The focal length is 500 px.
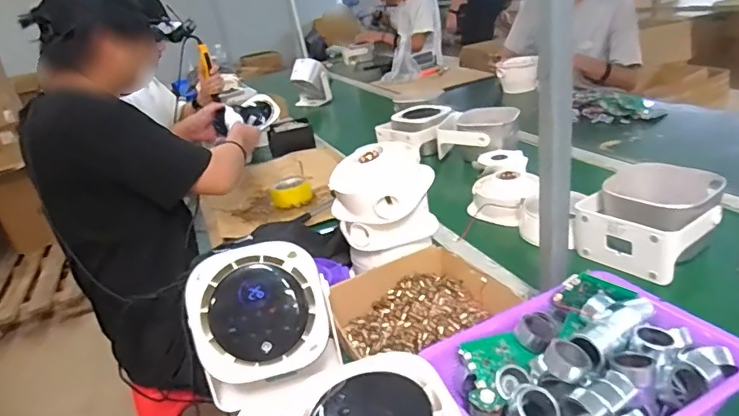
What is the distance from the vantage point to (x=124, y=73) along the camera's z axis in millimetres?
1065

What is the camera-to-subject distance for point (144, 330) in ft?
3.474

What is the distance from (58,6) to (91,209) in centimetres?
44.5

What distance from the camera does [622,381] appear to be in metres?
0.452

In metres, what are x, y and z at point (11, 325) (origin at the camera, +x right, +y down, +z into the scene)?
(-1.637, 0.540, 2.308)

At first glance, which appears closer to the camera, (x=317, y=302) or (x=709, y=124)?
(x=317, y=302)

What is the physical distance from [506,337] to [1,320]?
8.536 ft

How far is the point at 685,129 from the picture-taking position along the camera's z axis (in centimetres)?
122.2

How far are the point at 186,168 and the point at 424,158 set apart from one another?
626mm

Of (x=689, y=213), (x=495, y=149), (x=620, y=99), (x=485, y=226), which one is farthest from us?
(x=620, y=99)

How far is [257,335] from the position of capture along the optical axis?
0.547m

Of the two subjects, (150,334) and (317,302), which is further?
(150,334)

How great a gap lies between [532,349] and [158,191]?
759 millimetres

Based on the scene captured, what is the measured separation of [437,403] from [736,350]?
0.987 feet

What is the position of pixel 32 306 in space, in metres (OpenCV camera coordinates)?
(-1.550, 0.452, 2.314)

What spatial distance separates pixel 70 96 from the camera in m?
0.930

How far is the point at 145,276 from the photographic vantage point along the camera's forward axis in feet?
3.650

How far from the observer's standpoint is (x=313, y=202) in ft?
3.778

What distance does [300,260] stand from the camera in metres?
0.561

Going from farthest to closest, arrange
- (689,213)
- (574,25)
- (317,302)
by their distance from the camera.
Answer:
(574,25)
(689,213)
(317,302)

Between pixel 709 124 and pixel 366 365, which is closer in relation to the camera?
pixel 366 365

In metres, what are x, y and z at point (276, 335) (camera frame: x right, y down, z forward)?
(-0.103, 0.140, 0.553)

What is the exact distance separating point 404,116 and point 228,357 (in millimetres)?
979
